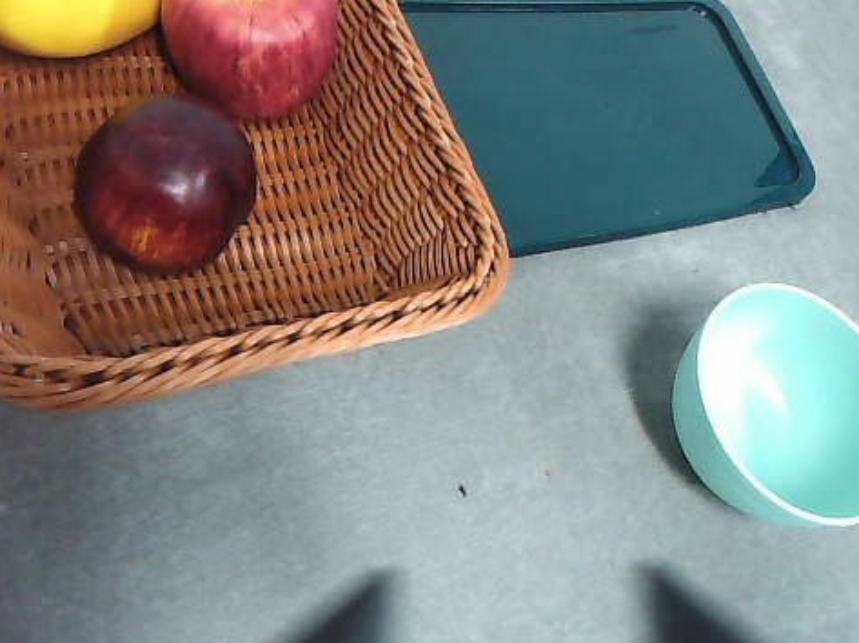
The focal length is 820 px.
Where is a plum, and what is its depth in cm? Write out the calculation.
Pixel: (164, 182)
Edges: (101, 248), (230, 120)
Apparent size = √((230 − 101)² + (248 − 120)²) = 182 px
Physical size ≈ 6.7 cm
Distance = focal length × physical size / apparent size = 820 × 6.7 / 182 = 30.2 cm
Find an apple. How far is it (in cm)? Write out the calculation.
Pixel: (255, 29)
Edges: (162, 36), (338, 36)
Apparent size = 338 − 162 = 176 px
Physical size ≈ 7.0 cm
Distance = focal length × physical size / apparent size = 820 × 7.0 / 176 = 32.6 cm
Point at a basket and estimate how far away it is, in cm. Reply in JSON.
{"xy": [291, 280], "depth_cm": 35.8}
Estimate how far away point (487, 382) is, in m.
0.386
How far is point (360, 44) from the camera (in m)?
0.370
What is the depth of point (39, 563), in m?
0.287
